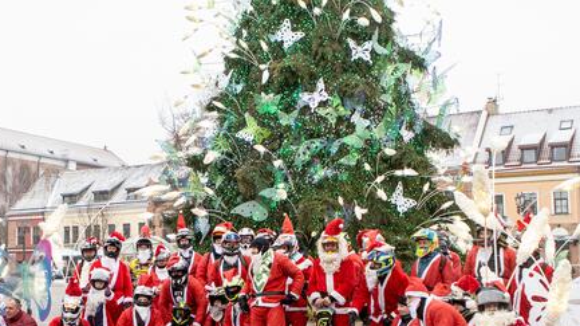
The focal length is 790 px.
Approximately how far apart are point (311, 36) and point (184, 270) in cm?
424

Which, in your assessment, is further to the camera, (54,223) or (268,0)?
(268,0)

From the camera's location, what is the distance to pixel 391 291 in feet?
29.5

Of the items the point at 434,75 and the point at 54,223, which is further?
the point at 434,75

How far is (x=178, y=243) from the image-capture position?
10793mm

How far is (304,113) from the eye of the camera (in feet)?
39.6

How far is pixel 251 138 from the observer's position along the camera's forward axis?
1198 cm

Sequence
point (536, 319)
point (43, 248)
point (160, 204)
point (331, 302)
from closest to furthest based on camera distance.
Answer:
point (536, 319)
point (331, 302)
point (43, 248)
point (160, 204)

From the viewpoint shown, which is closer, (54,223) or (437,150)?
(54,223)

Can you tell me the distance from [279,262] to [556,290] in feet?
11.4

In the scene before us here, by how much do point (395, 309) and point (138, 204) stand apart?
5386cm

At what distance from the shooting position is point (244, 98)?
489 inches

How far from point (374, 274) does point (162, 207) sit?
25.7 feet

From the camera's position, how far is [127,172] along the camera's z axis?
65890 mm

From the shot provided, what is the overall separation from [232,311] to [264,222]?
2.48 meters

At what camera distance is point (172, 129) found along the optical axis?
1455 inches

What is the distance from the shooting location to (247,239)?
9.97 m

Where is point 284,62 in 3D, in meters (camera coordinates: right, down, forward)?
(-0.09, -1.48, 11.82)

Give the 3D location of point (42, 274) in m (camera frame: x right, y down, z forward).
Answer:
(-3.96, 1.78, 12.37)

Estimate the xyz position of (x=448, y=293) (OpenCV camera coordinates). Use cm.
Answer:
(150, 124, 773)

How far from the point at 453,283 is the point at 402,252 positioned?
3.75 metres

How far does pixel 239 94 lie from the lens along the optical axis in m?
12.5

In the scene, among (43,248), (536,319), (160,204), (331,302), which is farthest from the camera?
(160,204)
